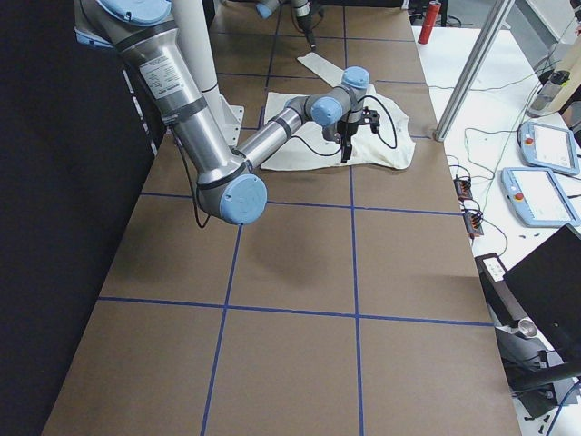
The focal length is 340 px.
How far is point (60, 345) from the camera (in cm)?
95.4
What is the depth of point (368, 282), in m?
1.07
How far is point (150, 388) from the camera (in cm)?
89.6
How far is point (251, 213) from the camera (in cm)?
74.7
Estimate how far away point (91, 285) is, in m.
1.08
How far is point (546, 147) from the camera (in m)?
1.53
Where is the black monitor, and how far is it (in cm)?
(547, 282), 86.3 cm
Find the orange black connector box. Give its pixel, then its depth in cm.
(462, 186), 138.0 cm
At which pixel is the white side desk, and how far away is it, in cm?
(480, 133), 161.8 cm
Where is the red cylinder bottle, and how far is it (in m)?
(431, 14), 1.948 m
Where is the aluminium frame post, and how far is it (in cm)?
(494, 22), 103.5 cm
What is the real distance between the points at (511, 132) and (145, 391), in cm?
184.2
